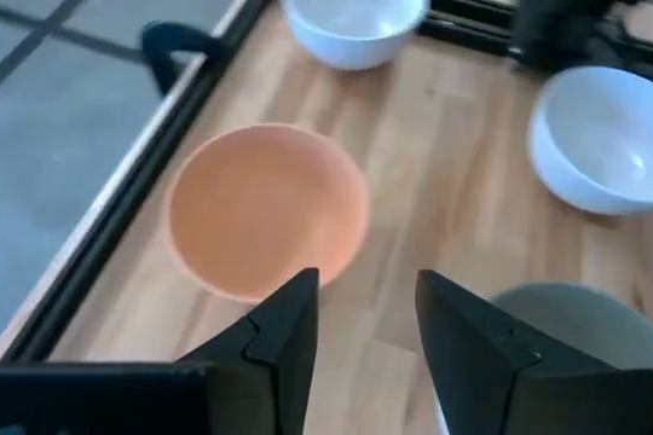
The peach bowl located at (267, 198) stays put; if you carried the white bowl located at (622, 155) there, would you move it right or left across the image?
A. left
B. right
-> A
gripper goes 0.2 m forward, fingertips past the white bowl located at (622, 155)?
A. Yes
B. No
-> B
